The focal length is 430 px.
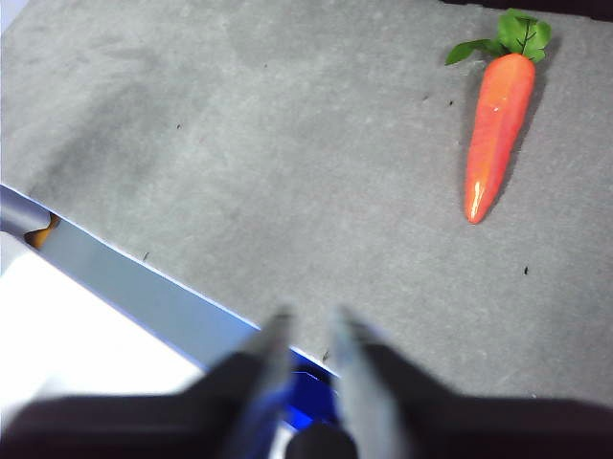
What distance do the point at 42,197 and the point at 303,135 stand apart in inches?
13.44

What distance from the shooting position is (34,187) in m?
0.55

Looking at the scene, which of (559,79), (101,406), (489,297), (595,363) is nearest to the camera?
(101,406)

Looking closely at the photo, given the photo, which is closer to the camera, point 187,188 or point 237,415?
point 237,415

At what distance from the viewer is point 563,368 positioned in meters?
0.28

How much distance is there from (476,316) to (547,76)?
0.715 feet

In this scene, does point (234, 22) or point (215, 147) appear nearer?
point (215, 147)

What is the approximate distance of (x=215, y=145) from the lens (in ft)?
1.54

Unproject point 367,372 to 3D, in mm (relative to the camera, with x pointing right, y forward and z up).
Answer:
(11, 88, -30)

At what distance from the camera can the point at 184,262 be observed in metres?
0.42

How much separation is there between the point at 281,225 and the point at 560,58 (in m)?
0.28

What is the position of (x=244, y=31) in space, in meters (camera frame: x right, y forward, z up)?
(-0.085, 0.532, 0.242)

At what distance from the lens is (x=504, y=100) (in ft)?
1.10

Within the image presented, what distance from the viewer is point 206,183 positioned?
1.489ft

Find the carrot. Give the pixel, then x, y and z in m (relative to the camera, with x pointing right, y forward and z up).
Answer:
[493, 135], at (0.139, 0.336, 0.072)

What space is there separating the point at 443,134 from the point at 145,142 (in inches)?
13.35

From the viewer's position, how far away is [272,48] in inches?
19.81

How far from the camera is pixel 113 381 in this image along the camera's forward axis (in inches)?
15.76
